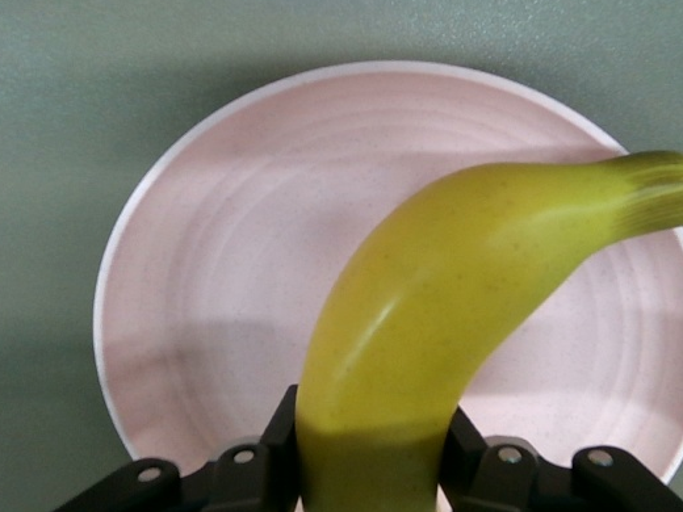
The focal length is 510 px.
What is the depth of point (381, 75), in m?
0.141
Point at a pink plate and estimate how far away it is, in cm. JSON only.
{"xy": [234, 238], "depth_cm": 17.3}
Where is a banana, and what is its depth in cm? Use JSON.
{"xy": [473, 251], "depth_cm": 10.6}
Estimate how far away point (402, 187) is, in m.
0.166
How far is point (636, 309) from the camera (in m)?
0.164
